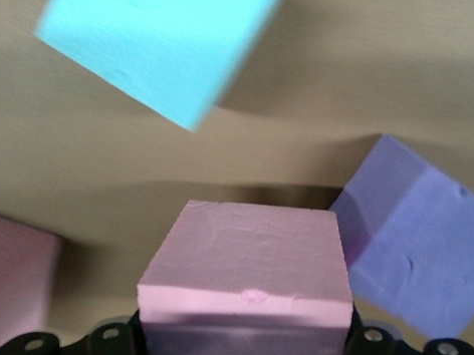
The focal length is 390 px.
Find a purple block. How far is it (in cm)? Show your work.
Position in the image: (429, 248)
Edge pixels: (379, 306), (461, 187)
Apparent size = √((461 - 379)² + (306 - 187)²) = 145 px
Physical size ≈ 5.9 cm
Distance = focal length · physical size / apparent size = 390 · 5.9 / 145 = 15.9 cm
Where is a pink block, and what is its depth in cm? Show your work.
Position in the image: (246, 298)
Edge pixels: (139, 299), (351, 299)
Apparent size = 351 - 139 = 212 px
Physical size ≈ 6.1 cm
Distance = focal length · physical size / apparent size = 390 · 6.1 / 212 = 11.2 cm
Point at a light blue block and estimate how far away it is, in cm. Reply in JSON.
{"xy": [157, 6], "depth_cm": 12.5}
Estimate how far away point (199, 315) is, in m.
0.11
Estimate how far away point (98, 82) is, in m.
0.19
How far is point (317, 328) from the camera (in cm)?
11.1
